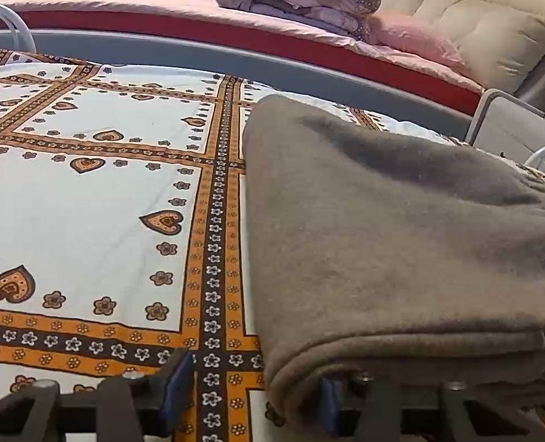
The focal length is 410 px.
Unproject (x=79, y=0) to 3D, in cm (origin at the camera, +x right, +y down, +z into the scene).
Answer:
(-56.0, -67.9, 100.7)

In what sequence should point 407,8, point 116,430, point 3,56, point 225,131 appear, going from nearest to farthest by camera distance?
1. point 116,430
2. point 225,131
3. point 3,56
4. point 407,8

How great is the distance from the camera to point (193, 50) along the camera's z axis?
1.06m

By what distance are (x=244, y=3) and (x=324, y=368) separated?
4.346 feet

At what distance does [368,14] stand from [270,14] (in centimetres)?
32.7

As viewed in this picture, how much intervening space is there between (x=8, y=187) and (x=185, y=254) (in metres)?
0.14

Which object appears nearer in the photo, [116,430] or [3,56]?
[116,430]

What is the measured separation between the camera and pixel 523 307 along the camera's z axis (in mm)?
157

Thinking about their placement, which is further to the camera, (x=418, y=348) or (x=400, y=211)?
(x=400, y=211)

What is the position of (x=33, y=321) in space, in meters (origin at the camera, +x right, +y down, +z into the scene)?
(-0.105, 0.042, 0.155)

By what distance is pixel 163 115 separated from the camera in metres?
0.41

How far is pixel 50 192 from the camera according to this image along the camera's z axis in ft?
0.79

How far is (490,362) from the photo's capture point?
143 millimetres

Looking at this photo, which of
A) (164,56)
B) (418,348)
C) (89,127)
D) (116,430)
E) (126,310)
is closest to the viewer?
(116,430)

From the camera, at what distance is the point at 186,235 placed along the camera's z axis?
236 millimetres

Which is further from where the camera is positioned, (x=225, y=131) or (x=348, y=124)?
(x=225, y=131)

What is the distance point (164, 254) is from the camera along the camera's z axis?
0.710ft

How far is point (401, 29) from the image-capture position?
132.6 centimetres

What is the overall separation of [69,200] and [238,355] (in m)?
0.15

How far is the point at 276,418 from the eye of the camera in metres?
0.15

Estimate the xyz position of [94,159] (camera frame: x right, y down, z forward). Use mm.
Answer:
(-134, -49, 291)

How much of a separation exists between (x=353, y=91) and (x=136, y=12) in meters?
0.67

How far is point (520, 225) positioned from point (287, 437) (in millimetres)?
222
